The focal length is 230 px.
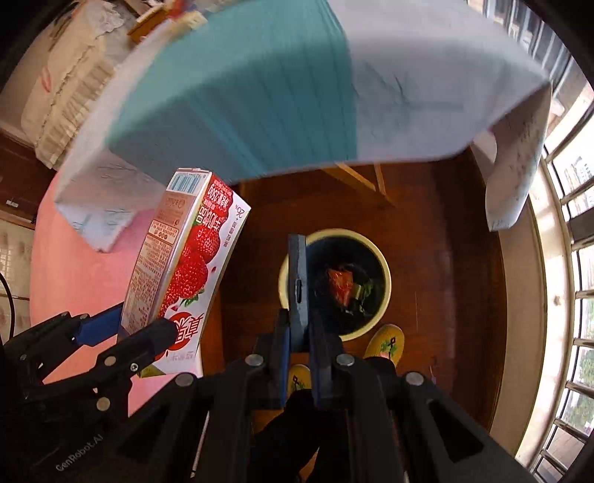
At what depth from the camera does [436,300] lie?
62.8cm

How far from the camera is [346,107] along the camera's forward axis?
14.0cm

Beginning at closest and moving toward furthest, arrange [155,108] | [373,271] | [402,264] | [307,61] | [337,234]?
[307,61] < [155,108] < [337,234] < [373,271] < [402,264]

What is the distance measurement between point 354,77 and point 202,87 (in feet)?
0.33

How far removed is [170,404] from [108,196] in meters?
0.31

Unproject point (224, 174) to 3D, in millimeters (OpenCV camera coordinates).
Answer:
(-80, -88, 225)

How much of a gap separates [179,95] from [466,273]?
2.738 ft

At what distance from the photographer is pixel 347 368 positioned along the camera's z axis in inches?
2.85

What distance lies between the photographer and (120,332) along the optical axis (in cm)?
11.1

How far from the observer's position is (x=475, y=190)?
628 mm

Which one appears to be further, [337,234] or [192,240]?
[337,234]

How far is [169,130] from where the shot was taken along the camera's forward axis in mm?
143

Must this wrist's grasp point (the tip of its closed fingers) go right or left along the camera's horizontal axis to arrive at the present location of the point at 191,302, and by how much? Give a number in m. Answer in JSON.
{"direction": "left", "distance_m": 0.068}

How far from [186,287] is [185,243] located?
0.03 metres

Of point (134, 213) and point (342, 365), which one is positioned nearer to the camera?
point (342, 365)

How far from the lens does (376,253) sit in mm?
457

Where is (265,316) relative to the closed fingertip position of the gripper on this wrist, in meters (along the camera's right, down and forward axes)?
(-0.111, 0.171, 0.619)

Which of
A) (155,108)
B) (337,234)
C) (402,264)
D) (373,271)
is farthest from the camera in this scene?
(402,264)

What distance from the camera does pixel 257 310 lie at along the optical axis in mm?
759

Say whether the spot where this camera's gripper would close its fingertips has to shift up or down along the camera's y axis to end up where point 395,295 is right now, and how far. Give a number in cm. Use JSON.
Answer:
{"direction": "down", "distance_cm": 9.1}

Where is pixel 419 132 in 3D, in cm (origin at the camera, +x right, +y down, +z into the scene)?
(10.7, -10.9, 15.8)

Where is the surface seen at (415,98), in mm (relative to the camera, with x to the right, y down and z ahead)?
(86, -115, 120)

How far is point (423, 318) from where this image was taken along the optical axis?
0.63 m

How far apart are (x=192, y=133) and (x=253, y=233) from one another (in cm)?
65.7

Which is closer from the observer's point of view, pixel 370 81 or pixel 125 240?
pixel 370 81

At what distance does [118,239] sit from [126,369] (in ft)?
1.19

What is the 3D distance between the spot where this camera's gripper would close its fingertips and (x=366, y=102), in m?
0.16
